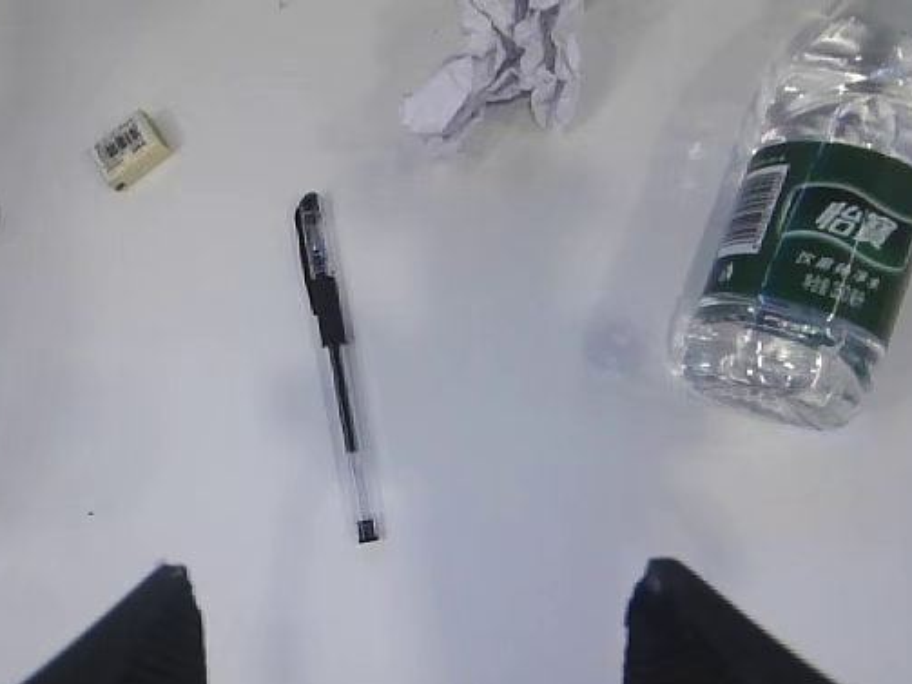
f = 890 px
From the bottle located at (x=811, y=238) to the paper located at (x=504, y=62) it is 132 mm.
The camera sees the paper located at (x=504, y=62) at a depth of 338 mm.
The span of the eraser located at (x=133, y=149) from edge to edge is 33 mm.
